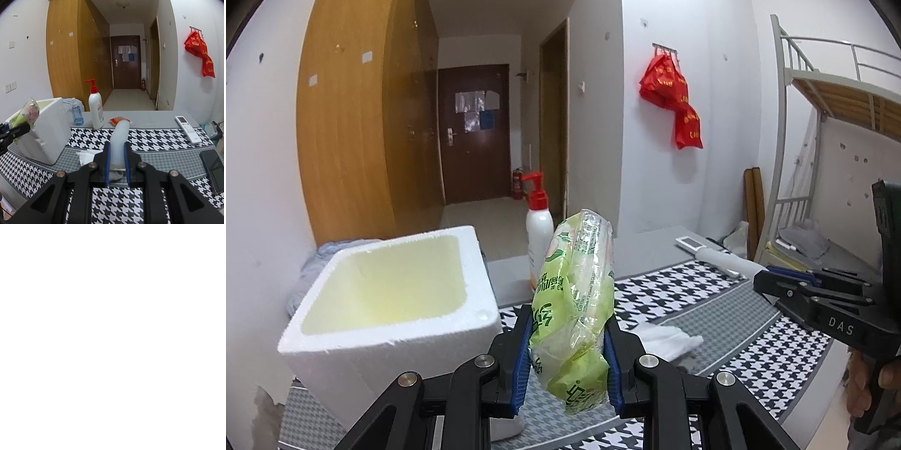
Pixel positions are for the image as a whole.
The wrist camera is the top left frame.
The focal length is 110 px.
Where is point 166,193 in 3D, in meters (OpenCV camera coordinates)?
(0.037, 0.056, 0.049)

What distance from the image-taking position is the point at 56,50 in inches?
48.37

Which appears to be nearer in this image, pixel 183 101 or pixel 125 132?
pixel 125 132

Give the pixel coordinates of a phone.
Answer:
[214, 170]

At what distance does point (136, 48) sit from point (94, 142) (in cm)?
375.1

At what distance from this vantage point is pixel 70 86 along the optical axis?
146.6 centimetres

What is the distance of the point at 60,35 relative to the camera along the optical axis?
112.0 centimetres

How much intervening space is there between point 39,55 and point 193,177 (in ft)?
6.235

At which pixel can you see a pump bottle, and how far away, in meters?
(96, 112), 0.397 meters

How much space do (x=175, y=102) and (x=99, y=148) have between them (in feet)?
4.103

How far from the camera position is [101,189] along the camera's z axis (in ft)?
0.660

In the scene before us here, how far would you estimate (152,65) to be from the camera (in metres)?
2.378

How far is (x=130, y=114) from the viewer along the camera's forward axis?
0.522 meters

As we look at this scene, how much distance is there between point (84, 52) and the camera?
4.649 ft

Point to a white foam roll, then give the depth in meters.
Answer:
(119, 141), 0.125 meters

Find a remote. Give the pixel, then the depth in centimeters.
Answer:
(188, 129), 33.3 centimeters

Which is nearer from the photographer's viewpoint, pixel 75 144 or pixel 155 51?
pixel 75 144

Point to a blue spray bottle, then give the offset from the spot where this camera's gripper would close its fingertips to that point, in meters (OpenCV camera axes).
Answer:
(77, 114), offset (-0.162, -0.031, 0.328)

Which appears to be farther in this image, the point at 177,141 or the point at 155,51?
the point at 155,51

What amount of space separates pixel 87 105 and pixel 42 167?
1443 millimetres

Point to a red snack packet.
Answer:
[118,120]

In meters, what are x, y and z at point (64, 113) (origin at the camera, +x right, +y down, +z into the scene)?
(-0.172, 0.003, 0.351)

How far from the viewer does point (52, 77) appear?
1441mm
